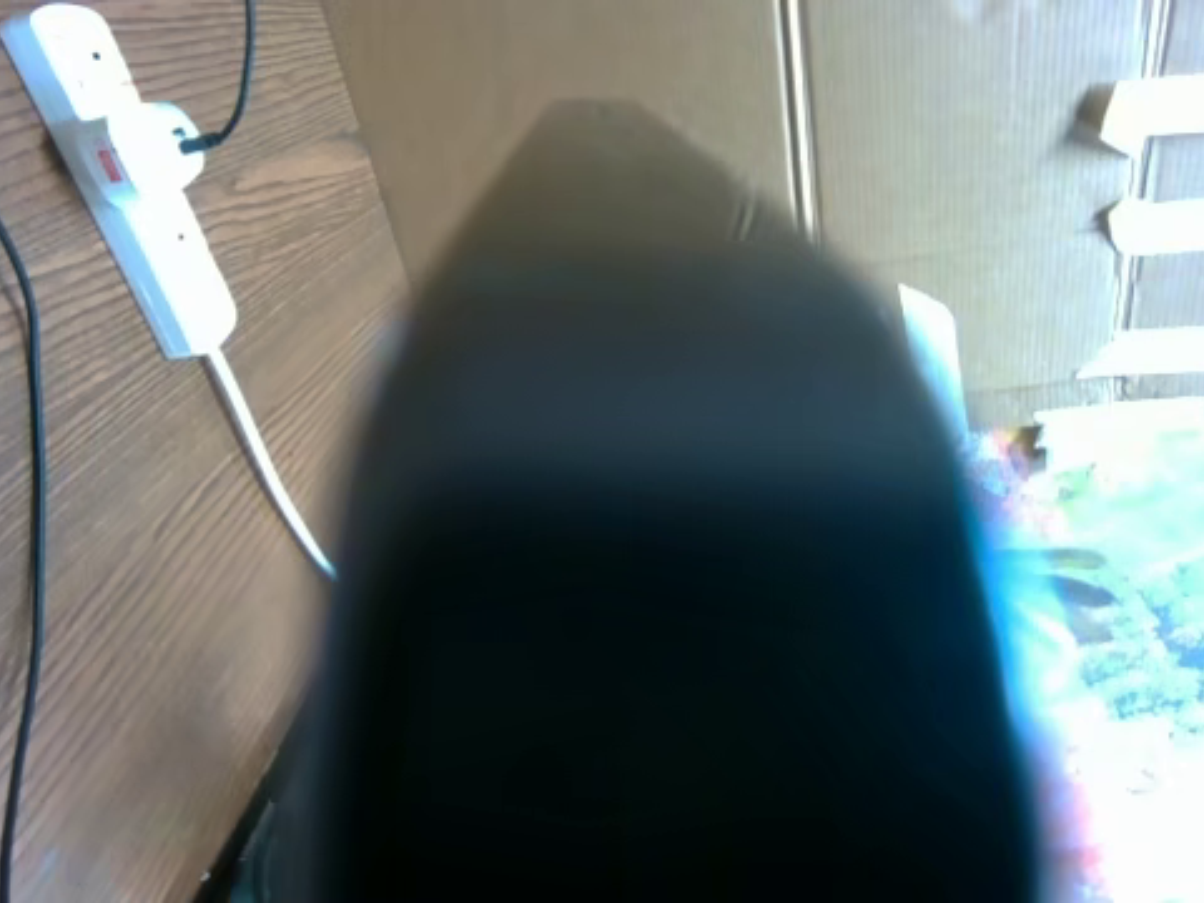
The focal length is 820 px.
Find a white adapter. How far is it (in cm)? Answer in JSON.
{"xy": [116, 134], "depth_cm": 44.5}
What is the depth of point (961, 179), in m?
0.80
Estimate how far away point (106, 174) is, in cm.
45.3
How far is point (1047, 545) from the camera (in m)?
1.01
